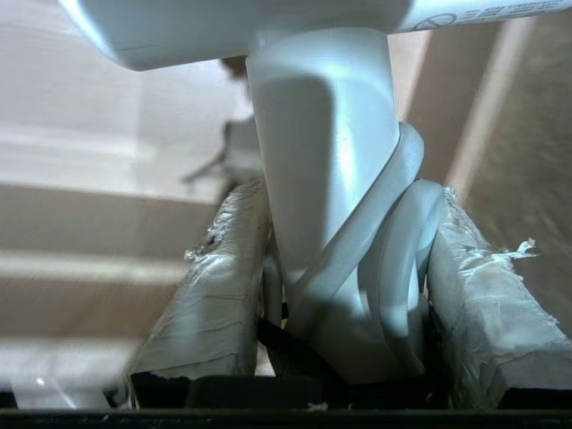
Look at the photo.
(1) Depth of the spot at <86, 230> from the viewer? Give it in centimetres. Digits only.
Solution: 36.8
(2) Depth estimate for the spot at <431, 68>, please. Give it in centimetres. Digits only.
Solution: 35.0
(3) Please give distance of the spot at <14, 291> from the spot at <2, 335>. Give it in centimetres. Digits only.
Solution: 4.1
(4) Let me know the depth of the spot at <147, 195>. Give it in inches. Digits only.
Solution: 16.6
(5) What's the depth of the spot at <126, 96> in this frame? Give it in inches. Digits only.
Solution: 14.7
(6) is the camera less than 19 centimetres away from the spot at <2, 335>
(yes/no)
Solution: No.
